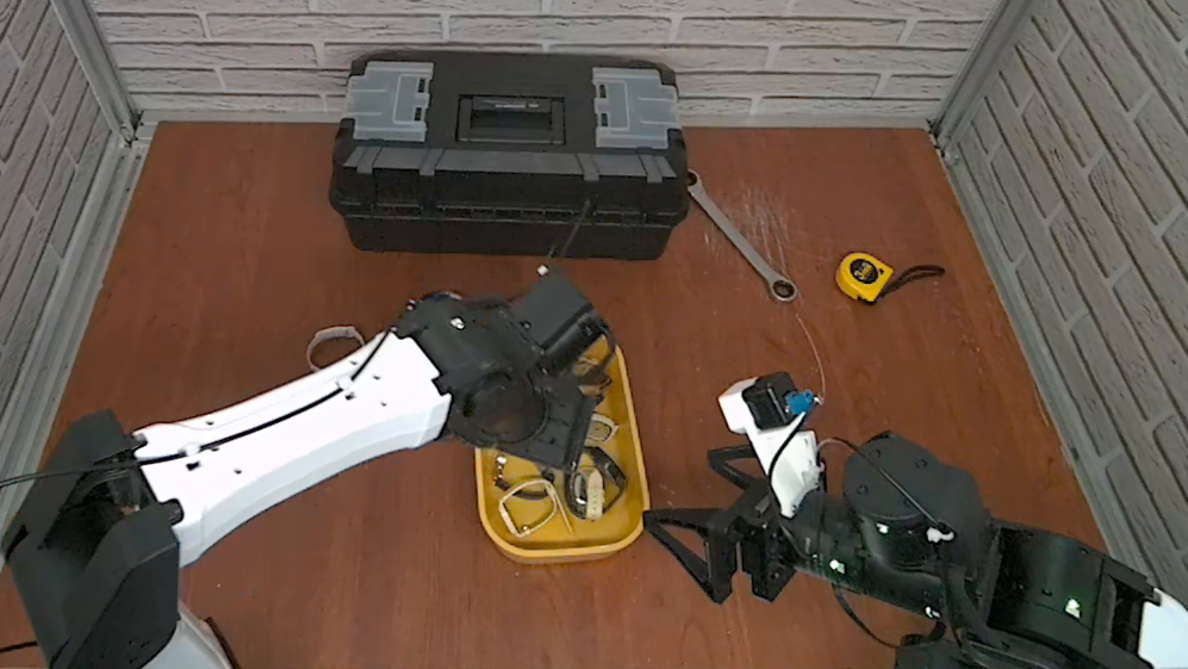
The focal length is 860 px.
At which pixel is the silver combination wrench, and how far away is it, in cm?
(782, 289), 105.4 cm
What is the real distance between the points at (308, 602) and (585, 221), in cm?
49.1
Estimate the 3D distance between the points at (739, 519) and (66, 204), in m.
0.919
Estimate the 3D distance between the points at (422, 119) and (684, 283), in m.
0.380
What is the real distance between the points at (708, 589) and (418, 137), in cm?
55.7
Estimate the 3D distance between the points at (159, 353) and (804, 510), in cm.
72.4
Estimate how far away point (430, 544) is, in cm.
86.8
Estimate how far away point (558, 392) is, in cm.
72.1
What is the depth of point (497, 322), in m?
0.627
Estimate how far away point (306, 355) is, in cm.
98.1
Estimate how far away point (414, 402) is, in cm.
52.4
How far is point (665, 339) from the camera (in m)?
1.017
